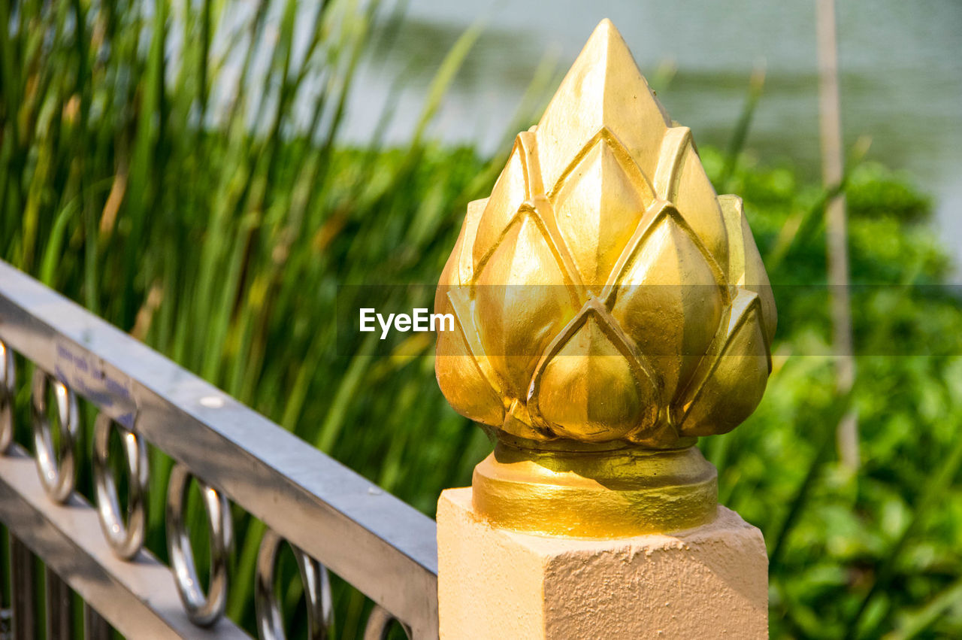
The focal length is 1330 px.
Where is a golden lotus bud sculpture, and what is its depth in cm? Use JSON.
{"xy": [604, 316], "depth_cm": 69.2}
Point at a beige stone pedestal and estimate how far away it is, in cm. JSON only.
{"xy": [600, 582], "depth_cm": 71.5}
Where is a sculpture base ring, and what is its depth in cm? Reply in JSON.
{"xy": [594, 490], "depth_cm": 72.8}
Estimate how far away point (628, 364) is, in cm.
69.8
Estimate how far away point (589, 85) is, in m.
0.73
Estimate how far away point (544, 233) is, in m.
0.71
